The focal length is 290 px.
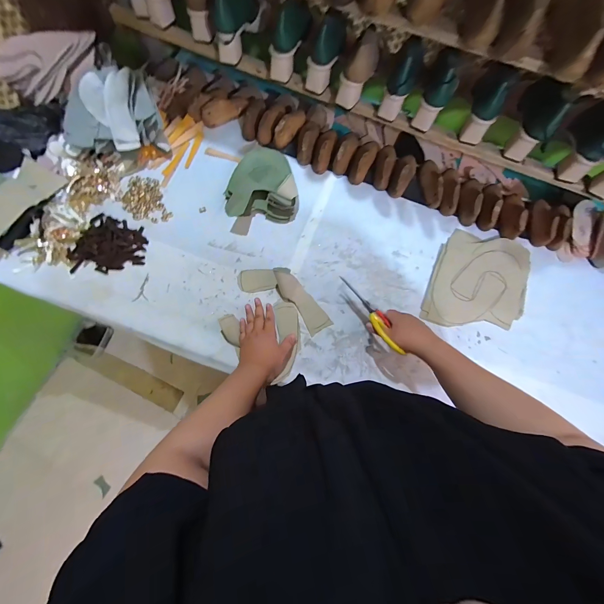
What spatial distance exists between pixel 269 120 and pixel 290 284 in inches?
18.20

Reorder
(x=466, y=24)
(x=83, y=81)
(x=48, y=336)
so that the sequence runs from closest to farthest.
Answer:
(x=466, y=24)
(x=83, y=81)
(x=48, y=336)

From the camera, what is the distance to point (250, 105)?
0.793 meters

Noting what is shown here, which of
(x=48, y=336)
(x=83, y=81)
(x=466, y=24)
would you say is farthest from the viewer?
(x=48, y=336)

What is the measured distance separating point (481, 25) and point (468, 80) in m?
0.251

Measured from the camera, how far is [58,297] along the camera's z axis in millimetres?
667

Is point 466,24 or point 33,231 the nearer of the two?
point 466,24

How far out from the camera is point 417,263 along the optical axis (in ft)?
2.336

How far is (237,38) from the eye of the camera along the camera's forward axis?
0.691m

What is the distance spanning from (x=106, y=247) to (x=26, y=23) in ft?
2.094

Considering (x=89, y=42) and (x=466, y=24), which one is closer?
(x=466, y=24)

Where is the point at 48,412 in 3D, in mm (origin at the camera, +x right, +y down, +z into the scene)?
(-1259, 547, 1430)

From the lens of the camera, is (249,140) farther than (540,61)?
Yes

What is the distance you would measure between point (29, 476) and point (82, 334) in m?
0.718

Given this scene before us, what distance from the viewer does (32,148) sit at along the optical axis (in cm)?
72.3

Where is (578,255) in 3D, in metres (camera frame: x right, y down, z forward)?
(0.689, -0.115, 0.717)

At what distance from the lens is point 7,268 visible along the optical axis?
0.683 m

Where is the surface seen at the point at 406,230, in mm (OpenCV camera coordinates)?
(265, -181, 733)

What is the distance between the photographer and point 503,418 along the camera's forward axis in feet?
1.357

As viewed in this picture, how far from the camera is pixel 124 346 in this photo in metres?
1.381

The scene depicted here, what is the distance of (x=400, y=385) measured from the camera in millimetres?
630

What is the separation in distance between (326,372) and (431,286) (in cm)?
32.6

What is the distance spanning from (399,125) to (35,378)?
6.176ft
